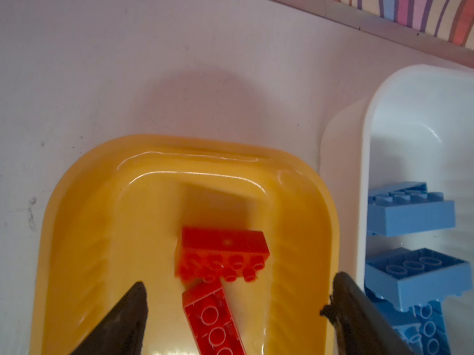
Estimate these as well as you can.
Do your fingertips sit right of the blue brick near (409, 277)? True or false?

False.

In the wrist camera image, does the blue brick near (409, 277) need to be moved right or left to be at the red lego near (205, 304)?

Left.

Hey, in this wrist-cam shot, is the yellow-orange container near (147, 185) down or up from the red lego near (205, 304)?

Up.

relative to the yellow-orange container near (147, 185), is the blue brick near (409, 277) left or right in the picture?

Right.

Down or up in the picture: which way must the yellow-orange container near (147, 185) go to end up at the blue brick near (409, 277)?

Down.

